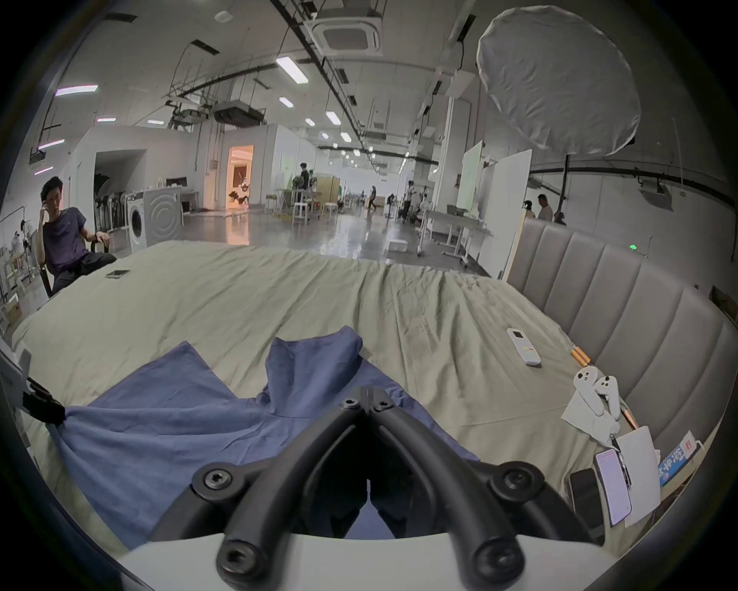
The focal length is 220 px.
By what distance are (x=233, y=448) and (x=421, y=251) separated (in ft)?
11.063

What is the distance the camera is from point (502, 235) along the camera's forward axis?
2427mm

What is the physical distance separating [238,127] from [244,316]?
8357 millimetres

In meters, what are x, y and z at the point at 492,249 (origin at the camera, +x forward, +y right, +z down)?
(2.694, 1.726, -0.649)

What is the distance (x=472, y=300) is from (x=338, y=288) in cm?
44.6

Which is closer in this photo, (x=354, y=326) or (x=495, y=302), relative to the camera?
(x=354, y=326)

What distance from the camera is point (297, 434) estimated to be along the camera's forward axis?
0.748ft

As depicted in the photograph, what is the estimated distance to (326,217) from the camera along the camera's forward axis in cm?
561.3

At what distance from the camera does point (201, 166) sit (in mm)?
4837

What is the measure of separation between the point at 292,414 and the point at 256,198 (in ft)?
24.869

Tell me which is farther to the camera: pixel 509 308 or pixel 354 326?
pixel 509 308

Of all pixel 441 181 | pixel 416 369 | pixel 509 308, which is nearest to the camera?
pixel 416 369

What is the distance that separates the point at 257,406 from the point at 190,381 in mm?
125

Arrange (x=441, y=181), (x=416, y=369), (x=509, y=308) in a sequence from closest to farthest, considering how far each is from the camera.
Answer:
(x=416, y=369), (x=509, y=308), (x=441, y=181)

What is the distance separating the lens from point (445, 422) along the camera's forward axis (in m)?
0.270

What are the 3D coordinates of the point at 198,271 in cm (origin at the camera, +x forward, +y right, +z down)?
(59.9, -58.5, -8.3)

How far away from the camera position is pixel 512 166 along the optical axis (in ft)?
7.129

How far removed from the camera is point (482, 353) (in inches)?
16.83

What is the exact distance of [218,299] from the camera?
1.544ft

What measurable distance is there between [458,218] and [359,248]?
157.9 cm

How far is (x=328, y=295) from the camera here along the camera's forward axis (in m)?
0.577

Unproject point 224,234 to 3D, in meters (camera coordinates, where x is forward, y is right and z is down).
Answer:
(3.271, -2.606, -1.091)

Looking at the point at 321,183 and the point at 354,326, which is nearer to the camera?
the point at 354,326
